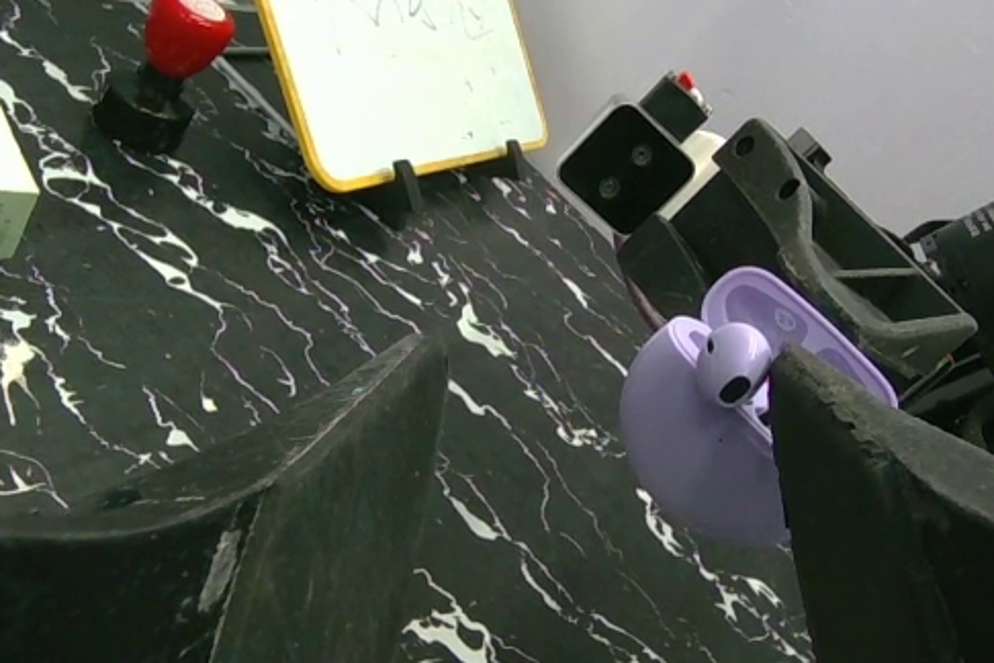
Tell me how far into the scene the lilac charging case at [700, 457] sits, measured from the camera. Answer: 15.9 cm
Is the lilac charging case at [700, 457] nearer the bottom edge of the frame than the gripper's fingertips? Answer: yes
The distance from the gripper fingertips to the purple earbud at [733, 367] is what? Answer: 2.6 cm
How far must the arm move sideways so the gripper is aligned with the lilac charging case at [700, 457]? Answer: 2.0 cm right
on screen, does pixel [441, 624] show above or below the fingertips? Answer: below
